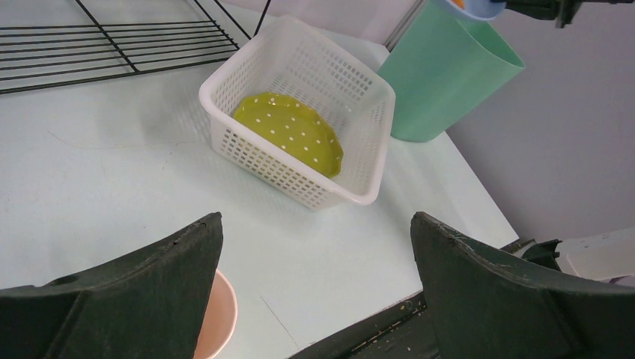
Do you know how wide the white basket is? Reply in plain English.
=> I'd say 26.8 cm.
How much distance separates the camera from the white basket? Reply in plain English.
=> Depth: 65.1 cm.
